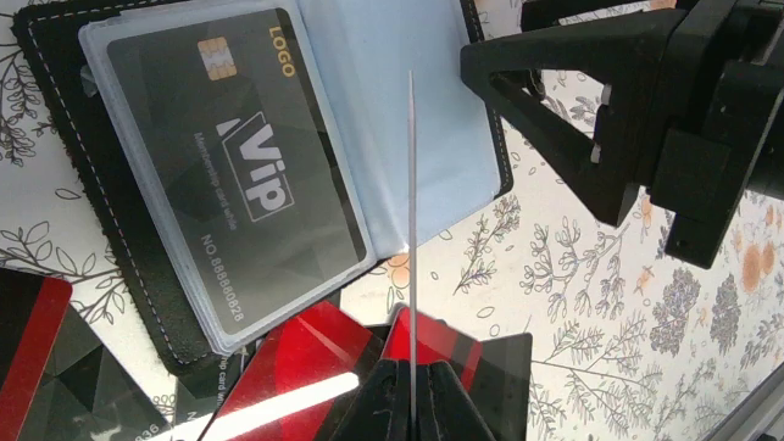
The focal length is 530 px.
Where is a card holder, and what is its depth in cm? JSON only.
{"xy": [361, 52], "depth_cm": 17.3}
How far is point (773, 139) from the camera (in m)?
0.142
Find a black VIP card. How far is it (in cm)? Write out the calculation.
Location: (213, 74)
Edge pixels: (194, 25), (297, 298)
Size in the image = √((297 − 194)² + (298 − 25)²) = 292 px
Actual size ≈ 8.6 cm
Distance = focal length × actual size / size in the image = 530 × 8.6 / 292 = 15.6 cm
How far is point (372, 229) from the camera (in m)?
0.184
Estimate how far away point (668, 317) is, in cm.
35.1
